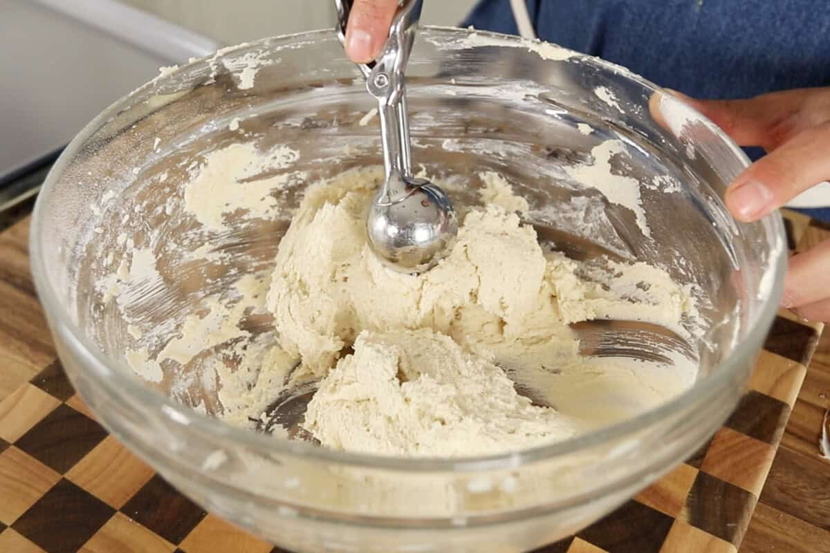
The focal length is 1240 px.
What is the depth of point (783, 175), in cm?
48.4
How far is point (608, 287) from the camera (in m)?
0.59
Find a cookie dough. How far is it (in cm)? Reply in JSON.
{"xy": [456, 332], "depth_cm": 57.7}
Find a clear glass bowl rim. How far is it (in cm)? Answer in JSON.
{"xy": [378, 461], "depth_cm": 40.8}
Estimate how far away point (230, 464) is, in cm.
42.5
